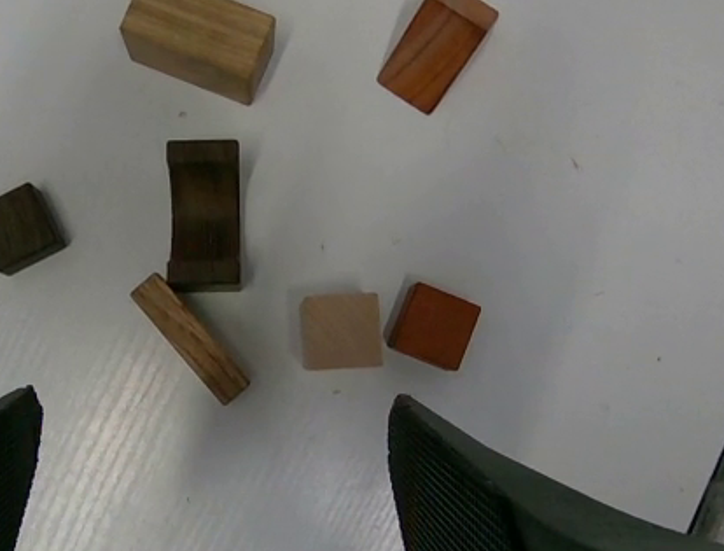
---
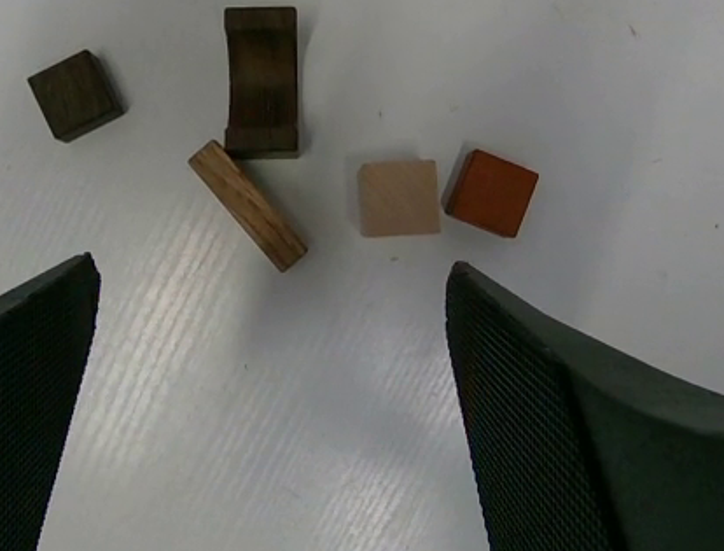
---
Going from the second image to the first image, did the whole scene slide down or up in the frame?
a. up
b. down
b
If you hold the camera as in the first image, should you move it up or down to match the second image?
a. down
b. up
a
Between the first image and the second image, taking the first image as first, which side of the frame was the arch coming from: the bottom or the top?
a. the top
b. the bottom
b
